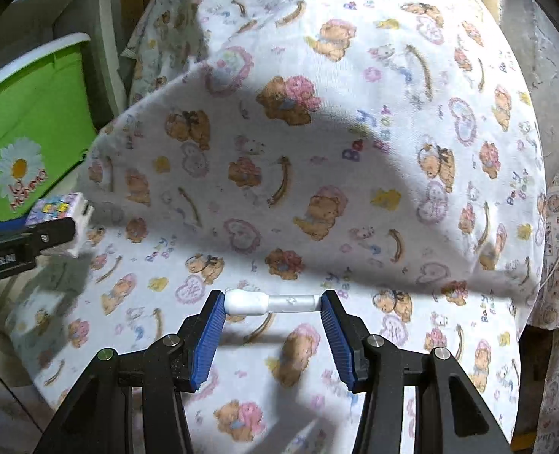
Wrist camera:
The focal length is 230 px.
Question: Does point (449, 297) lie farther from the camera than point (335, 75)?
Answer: yes

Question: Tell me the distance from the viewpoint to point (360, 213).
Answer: ~14.5 cm

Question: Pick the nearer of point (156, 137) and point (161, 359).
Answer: point (161, 359)

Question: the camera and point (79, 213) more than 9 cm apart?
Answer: yes

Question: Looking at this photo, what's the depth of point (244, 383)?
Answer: ~13.0 cm

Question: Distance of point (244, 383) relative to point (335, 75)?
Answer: ~19.8 cm

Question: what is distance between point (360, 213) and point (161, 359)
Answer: ~13.5 cm

